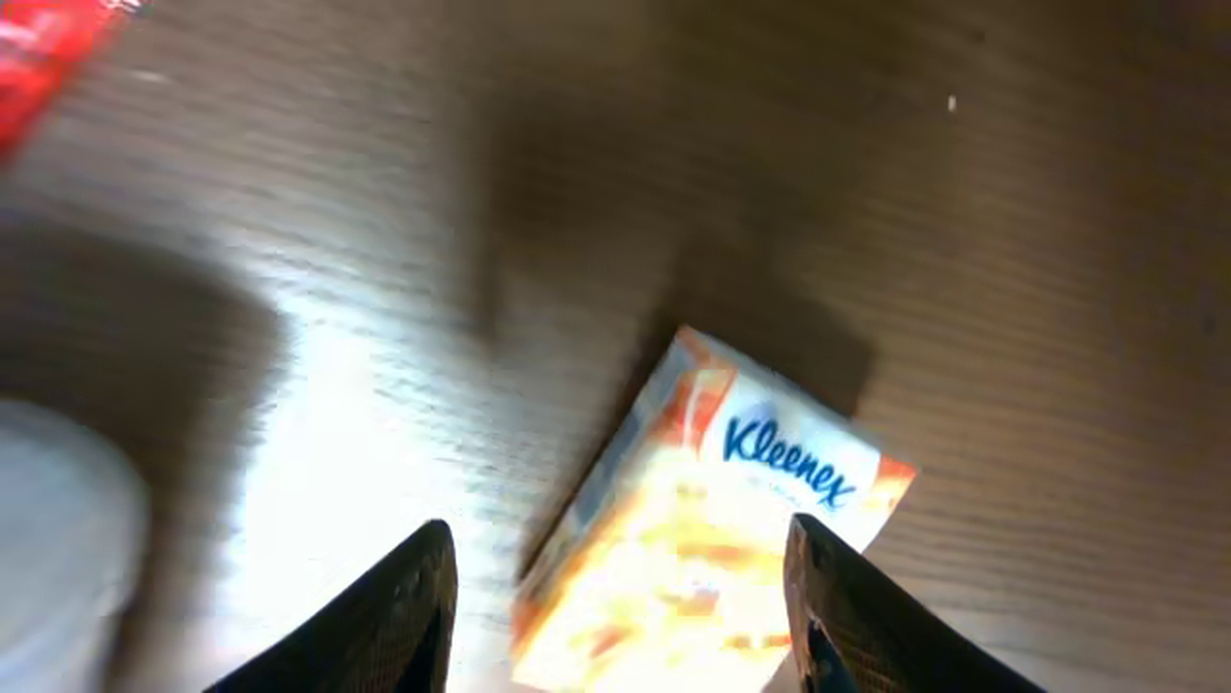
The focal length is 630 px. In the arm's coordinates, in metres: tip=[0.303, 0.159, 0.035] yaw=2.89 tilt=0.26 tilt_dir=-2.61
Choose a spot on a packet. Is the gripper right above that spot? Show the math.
Packet: pixel (651, 607)
Where the gripper would land: (572, 453)
Offset right in the image ≈ 0.015 m
Offset up in the image ≈ -0.029 m
Image right, in the arm's axes = (cos(yaw), sin(yaw)) = (cos(2.89), sin(2.89)) = (-0.969, 0.249)
Image up, in the arm's axes = (-sin(yaw), cos(yaw)) = (-0.249, -0.969)
Move = offset right · image right + offset up · image up = 0.015 · (-0.969, 0.249) + (-0.029) · (-0.249, -0.969) = (-0.007, 0.032) m
Goal = tip + move = (0.303, 0.159) + (-0.007, 0.032) = (0.296, 0.191) m
Length of the move = √((-0.007)² + 0.032²) = 0.033 m
Lined up (within 0.02 m)? 0.033 ≥ 0.02, so no
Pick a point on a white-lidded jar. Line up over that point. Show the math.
White-lidded jar: pixel (74, 507)
Where the gripper would land: (572, 453)
Offset right in the image ≈ -0.085 m
Offset up in the image ≈ 0.005 m (measured in the arm's xy plane; from this camera angle, the point appears below the landing spot)
Image right, in the arm's axes = (cos(yaw), sin(yaw)) = (cos(2.89), sin(2.89)) = (-0.969, 0.249)
Image up, in the arm's axes = (-sin(yaw), cos(yaw)) = (-0.249, -0.969)
Move = offset right · image right + offset up · image up = -0.085 · (-0.969, 0.249) + 0.005 · (-0.249, -0.969) = (0.081, -0.026) m
Goal = tip + move = (0.303, 0.159) + (0.081, -0.026) = (0.384, 0.133) m
Length of the move = √(0.081² + (-0.026)²) = 0.085 m
Lined up before moving (within 0.02 m)? 0.085 ≥ 0.02, so no
